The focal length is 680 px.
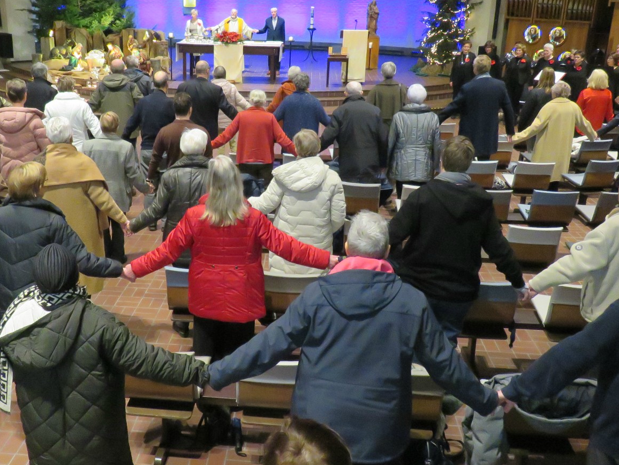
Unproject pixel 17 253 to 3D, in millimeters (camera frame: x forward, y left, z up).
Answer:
(3278, 1463, -108)

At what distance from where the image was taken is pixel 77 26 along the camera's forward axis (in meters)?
13.9

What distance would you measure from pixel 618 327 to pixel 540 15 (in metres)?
13.3

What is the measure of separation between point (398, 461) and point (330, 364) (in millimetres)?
1212

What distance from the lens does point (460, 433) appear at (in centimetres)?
395

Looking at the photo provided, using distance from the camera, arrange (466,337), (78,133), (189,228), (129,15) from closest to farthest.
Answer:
(189,228), (466,337), (78,133), (129,15)

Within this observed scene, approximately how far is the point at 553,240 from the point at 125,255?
3518 millimetres

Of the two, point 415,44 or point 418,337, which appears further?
point 415,44

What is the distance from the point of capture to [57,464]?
2.48m

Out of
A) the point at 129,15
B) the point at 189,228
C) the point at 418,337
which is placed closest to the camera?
the point at 418,337

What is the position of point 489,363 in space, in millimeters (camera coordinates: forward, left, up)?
(4628, -1178, -865)

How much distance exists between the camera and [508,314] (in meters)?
3.94

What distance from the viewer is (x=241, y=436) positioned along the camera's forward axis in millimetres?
3656

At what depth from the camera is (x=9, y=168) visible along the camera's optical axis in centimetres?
504

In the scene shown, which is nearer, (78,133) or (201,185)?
(201,185)

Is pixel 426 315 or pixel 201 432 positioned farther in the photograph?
pixel 201 432

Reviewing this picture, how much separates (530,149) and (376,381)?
5.98m

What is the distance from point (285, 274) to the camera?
4.22 meters

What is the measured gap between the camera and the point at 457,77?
10.7 metres

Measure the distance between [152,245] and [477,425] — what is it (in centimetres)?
409

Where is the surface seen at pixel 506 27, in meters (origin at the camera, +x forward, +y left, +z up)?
(14.64, -4.17, 4.37)

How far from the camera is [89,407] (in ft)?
7.82

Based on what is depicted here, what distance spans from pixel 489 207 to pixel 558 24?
1213 cm
